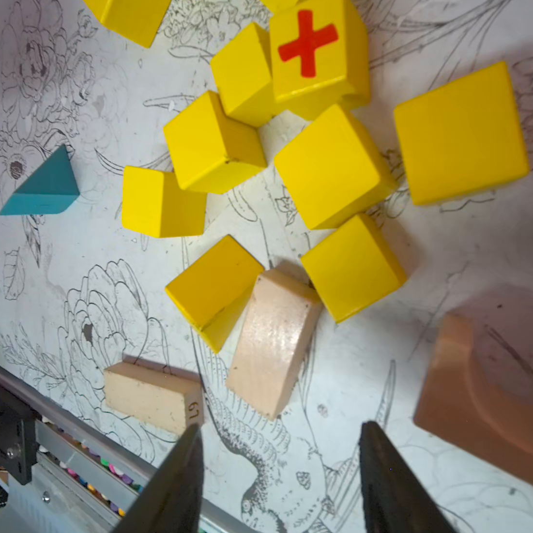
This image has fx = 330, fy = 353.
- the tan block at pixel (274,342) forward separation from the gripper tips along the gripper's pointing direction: 2 in
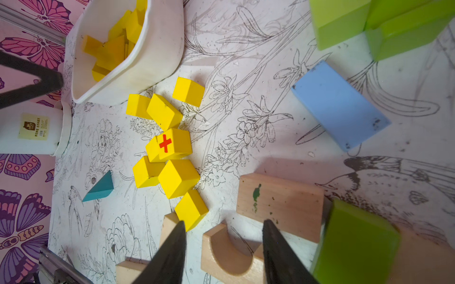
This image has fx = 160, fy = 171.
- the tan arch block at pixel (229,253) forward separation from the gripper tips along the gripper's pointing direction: 1 in
